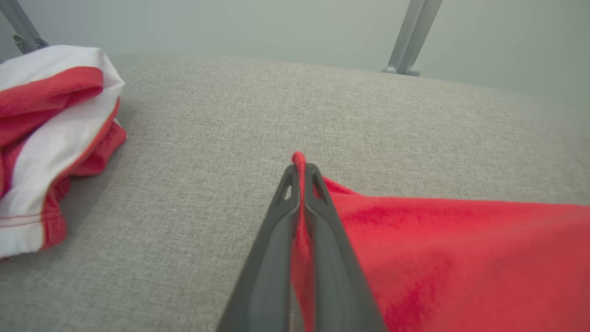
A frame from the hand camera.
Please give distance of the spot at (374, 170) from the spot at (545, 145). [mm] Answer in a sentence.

Between the spot at (374, 170) and the spot at (545, 145), the distance is 176mm.

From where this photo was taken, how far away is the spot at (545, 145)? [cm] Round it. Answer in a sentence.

The spot at (545, 145) lies at roughly 19cm from the camera.

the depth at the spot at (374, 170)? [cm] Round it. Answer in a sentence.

The z-distance from the camera to the spot at (374, 170) is 16cm.

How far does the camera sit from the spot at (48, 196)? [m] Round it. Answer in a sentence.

The range from the camera to the spot at (48, 196) is 0.10m.

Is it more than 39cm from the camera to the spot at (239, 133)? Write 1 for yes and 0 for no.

0

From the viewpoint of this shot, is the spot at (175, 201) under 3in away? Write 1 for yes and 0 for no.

0

